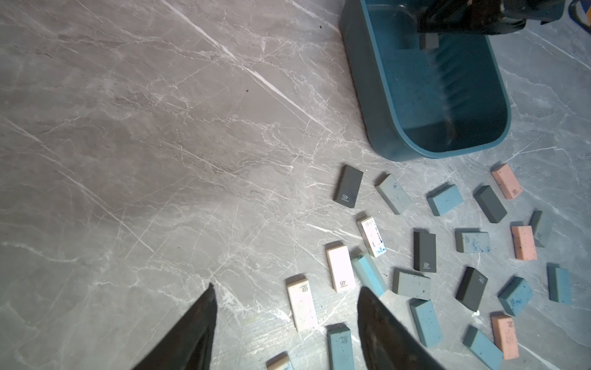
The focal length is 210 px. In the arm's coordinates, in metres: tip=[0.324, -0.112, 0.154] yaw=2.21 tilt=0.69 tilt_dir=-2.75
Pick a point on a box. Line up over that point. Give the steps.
Box: pixel (377, 96)
Where the gripper would land: (264, 255)
Error right in the picture ~ 0.113 m
Error up in the picture ~ 0.157 m
Picture right, in the arm's axes = (cos(yaw), sin(yaw)) = (cos(2.21), sin(2.21)) = (-0.597, 0.803)
Picture up, in the arm's axes = (-sin(yaw), cos(yaw)) = (-0.803, -0.597)
Move = error right * picture right + error up * picture up = 0.113 * (-0.597, 0.803) + 0.157 * (-0.803, -0.597) = (-0.194, -0.003) m
Goal = tip + move = (0.324, -0.112) + (-0.194, -0.003) = (0.130, -0.115) m
Distance to move = sqrt((-0.194)**2 + (-0.003)**2) = 0.194 m
Lined up before the move (within 0.02 m)? 0.194 >= 0.02, so no
